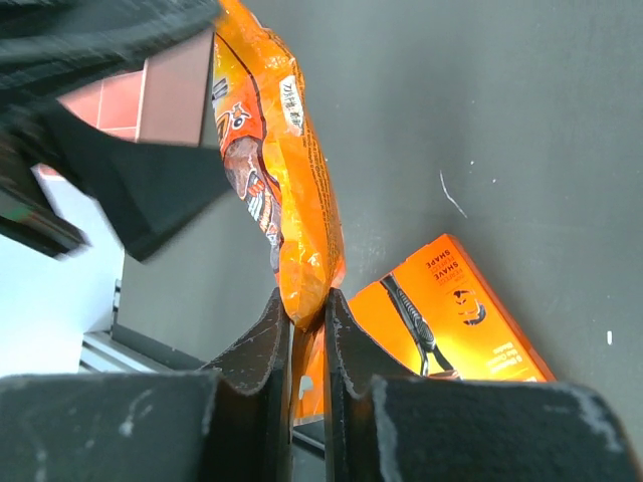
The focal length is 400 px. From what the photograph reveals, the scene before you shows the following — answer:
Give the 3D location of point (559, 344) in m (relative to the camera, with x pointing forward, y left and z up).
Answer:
(0.252, -0.154, -0.065)

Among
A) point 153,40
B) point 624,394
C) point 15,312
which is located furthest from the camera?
point 15,312

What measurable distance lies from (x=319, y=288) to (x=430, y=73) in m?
0.26

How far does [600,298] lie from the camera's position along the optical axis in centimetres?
24.1

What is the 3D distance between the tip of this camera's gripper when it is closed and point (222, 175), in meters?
0.09

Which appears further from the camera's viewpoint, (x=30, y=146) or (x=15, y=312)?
(x=15, y=312)

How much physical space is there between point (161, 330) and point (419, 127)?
1.254 feet

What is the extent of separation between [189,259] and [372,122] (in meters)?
0.26

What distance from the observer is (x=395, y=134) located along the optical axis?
324 millimetres

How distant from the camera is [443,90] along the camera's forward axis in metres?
0.30

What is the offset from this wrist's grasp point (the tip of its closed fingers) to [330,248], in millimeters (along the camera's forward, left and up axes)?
(-23, -6, 19)

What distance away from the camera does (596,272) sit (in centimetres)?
24.3

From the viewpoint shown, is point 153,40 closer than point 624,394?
Yes

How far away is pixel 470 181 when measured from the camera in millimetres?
289

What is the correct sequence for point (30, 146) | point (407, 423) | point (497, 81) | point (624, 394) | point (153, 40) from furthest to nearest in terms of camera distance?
1. point (497, 81)
2. point (624, 394)
3. point (30, 146)
4. point (153, 40)
5. point (407, 423)

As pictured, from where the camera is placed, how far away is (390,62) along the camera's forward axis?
0.33 metres

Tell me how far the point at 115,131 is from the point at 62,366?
37.1 centimetres

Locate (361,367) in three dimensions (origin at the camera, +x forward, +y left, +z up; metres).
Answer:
(0.079, -0.008, -0.025)

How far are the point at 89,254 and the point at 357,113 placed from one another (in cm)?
46.8

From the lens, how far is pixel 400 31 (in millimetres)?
325

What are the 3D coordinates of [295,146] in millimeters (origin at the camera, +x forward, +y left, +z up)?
(126, 8, 32)

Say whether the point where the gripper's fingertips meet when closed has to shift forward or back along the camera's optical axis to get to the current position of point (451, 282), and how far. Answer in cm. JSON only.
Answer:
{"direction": "forward", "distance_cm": 12.0}

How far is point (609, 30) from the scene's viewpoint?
0.24 m

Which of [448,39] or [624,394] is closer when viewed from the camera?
[624,394]

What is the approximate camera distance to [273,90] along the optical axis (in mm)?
131

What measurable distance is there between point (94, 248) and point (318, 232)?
0.58m

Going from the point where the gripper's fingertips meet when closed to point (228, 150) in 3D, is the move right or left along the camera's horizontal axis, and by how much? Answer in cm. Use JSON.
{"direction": "left", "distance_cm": 2.9}
